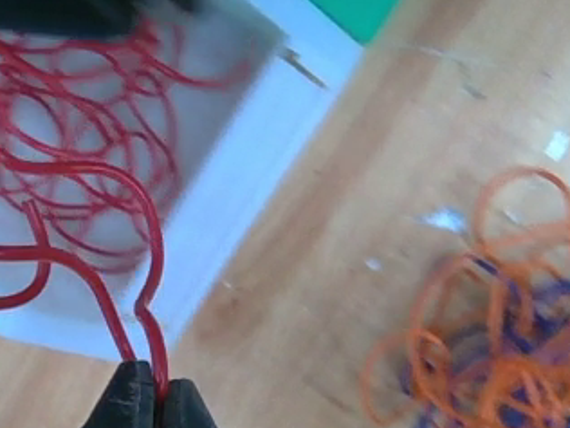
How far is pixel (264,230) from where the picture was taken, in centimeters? That's 28.0 cm.
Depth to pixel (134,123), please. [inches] 10.8 in or so.
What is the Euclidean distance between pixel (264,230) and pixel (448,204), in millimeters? Estimated: 63 mm.
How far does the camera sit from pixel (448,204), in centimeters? It's roughly 27.7 cm from the lens.
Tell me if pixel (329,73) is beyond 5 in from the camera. yes
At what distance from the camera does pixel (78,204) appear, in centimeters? 27.4 cm, roughly.
